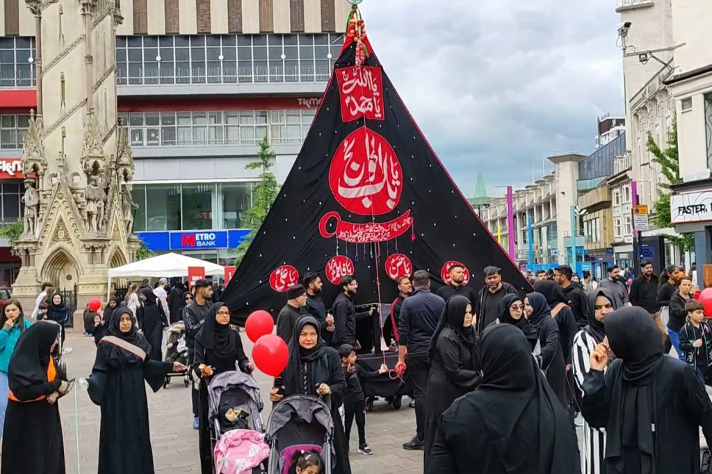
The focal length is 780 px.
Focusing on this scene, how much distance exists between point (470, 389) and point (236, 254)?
1551 inches

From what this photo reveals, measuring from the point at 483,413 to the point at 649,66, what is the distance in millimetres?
45461

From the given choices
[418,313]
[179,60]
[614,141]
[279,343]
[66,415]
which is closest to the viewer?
[279,343]

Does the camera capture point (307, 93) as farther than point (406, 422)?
Yes

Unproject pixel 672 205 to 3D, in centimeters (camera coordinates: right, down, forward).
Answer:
(865, -87, 2136)

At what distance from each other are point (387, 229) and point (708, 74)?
14.5 m

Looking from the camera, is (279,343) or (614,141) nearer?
(279,343)

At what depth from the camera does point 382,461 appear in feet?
25.6

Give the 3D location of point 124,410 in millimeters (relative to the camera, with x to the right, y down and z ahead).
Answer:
(-1996, 1497, 6734)

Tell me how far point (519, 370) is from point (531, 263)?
180ft

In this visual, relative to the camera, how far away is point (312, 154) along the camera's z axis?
960 cm

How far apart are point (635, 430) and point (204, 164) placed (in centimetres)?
4379

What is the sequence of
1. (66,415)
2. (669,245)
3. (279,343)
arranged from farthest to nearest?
1. (669,245)
2. (66,415)
3. (279,343)

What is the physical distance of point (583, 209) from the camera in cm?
6856

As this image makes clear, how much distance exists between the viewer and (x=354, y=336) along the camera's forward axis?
9328 millimetres

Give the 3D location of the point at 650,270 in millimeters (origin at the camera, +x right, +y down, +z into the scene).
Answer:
(4898, 561, 12977)

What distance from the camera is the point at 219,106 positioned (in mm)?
46344

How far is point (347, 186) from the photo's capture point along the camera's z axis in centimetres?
967

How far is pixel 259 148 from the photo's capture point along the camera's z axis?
45438mm

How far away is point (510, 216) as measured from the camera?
28.4 m

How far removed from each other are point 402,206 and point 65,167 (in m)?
20.5

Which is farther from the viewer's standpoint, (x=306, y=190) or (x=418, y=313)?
(x=306, y=190)

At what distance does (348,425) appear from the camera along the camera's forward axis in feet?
25.7
